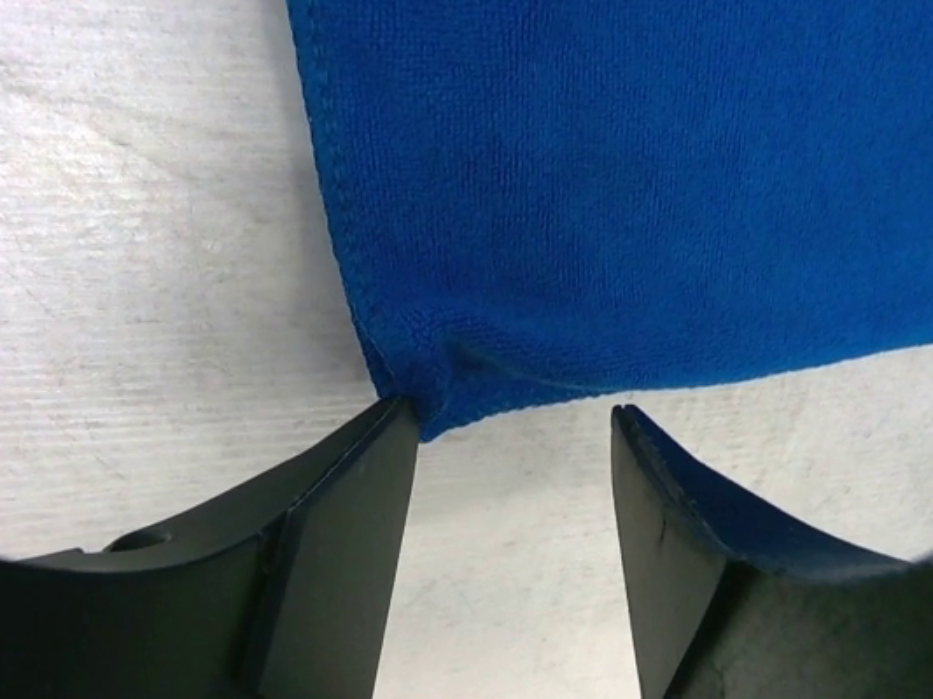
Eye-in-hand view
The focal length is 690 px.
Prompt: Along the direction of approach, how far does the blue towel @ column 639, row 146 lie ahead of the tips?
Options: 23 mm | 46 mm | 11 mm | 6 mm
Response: 46 mm

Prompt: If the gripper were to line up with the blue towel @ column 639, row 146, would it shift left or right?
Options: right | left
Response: right

